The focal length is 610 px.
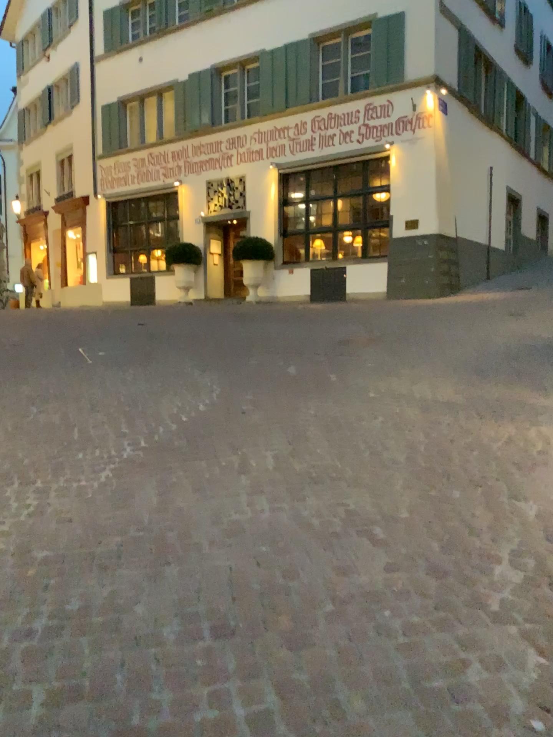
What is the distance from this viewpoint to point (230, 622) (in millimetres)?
2107

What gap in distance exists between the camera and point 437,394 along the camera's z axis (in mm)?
4938

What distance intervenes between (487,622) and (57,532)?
187cm

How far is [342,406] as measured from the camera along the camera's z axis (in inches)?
188

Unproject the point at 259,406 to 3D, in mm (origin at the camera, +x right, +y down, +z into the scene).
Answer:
(-128, 362, 4855)

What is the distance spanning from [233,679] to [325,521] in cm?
112

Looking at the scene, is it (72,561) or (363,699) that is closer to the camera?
(363,699)

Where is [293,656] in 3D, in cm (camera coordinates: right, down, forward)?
(6, 93, 192)

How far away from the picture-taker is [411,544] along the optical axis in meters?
2.62

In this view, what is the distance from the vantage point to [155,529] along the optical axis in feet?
9.22

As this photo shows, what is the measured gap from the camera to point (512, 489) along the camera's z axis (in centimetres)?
315

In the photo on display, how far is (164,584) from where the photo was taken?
235 centimetres

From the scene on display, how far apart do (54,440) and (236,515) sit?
174cm

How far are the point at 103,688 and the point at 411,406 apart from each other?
3.34m

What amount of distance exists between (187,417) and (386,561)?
2393 mm

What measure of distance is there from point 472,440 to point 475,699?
231cm

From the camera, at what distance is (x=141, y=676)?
184 cm

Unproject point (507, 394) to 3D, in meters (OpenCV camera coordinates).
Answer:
(1.85, 0.27, 4.88)

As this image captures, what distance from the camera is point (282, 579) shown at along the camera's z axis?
2.38 meters
